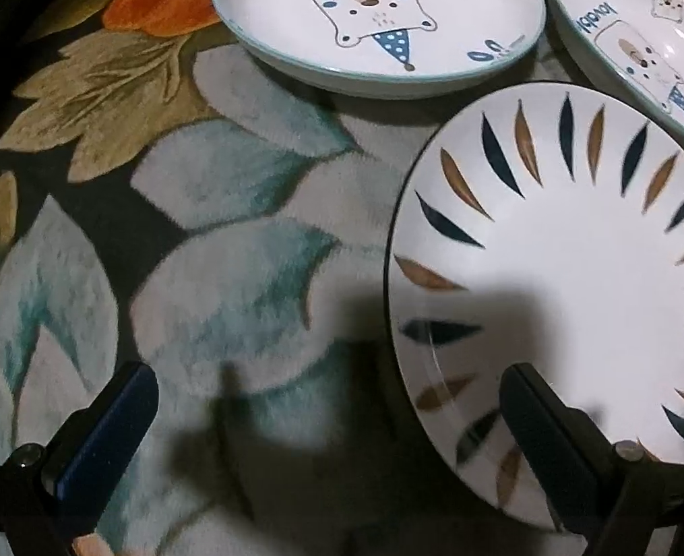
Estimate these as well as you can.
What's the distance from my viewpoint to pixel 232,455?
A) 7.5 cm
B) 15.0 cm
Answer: B
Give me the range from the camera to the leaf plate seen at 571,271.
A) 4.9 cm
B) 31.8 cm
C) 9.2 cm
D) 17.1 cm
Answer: D
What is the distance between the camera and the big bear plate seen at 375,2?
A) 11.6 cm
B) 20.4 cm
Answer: B
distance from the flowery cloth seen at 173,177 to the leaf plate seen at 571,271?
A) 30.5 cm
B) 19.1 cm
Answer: B
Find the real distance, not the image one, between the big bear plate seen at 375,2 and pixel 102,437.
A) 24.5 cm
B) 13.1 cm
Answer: A
